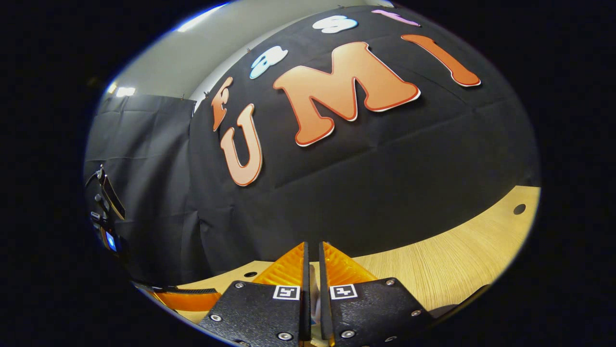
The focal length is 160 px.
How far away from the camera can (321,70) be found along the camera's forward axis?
38.6 centimetres

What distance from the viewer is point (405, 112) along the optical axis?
0.32 metres

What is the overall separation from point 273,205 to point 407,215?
458 mm

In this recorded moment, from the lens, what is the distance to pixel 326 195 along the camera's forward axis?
18.78 inches

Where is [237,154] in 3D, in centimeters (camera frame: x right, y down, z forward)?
(-30.7, -17.2, 65.8)

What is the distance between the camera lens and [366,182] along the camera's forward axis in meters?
0.41

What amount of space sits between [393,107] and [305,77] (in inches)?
12.36

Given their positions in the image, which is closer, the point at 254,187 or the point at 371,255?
the point at 371,255

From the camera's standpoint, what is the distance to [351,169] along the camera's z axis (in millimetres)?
426

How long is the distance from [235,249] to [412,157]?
814 millimetres

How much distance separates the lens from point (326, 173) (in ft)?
1.52

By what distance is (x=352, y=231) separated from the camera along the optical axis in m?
0.45

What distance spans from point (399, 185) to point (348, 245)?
10.24 inches

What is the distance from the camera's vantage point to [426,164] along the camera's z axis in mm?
322

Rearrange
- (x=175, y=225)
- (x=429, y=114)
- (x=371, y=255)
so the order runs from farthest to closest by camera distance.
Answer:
(x=175, y=225), (x=371, y=255), (x=429, y=114)

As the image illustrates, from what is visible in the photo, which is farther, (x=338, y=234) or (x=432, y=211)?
(x=338, y=234)

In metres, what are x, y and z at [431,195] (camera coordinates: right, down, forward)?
(0.341, 0.023, 0.327)

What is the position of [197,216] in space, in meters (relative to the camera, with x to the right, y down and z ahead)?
(-0.540, 0.160, 0.648)

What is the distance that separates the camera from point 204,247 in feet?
2.03

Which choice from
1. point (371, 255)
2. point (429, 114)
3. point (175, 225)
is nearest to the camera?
point (429, 114)

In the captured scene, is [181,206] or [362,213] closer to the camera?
[362,213]

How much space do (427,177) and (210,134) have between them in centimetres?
99.1

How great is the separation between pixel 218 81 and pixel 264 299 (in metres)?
1.17
